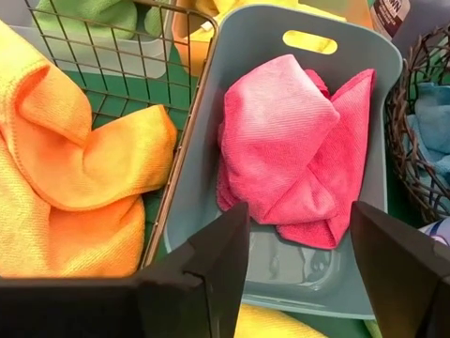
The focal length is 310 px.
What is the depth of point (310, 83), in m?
0.271
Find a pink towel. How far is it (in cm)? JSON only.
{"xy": [293, 134], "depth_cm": 26.3}
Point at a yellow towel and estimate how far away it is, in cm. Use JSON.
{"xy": [262, 323], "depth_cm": 26.0}
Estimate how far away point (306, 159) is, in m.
0.284
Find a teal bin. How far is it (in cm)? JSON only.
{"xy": [304, 280], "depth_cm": 31.3}
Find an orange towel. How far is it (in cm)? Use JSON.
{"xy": [62, 175], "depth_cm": 27.5}
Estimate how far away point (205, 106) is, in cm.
25.8
